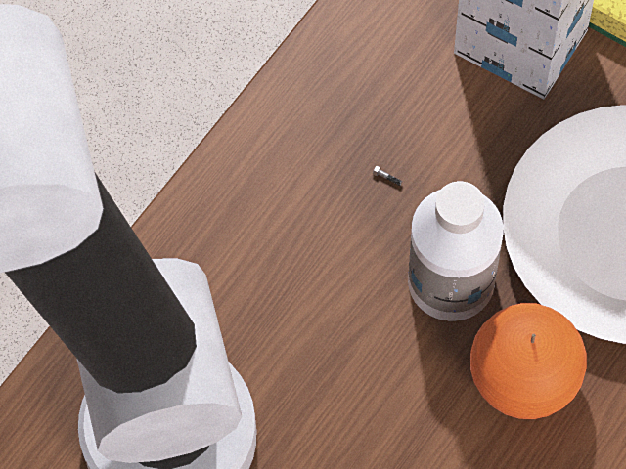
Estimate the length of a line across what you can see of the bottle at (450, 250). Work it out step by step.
Physical size: about 5.6 cm
Edges: (410, 248), (498, 254)
Size in the image = sqrt((498 - 410)^2 + (254 - 248)^2) = 88 px
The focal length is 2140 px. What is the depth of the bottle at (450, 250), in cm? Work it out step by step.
Depth = focal length * physical size / size in the image = 2140 * 5.6 / 88 = 136.2 cm
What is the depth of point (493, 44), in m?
1.464
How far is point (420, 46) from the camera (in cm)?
150.9
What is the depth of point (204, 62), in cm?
228.4
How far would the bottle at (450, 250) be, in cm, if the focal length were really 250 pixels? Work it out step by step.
Depth = focal length * physical size / size in the image = 250 * 5.6 / 88 = 15.9 cm
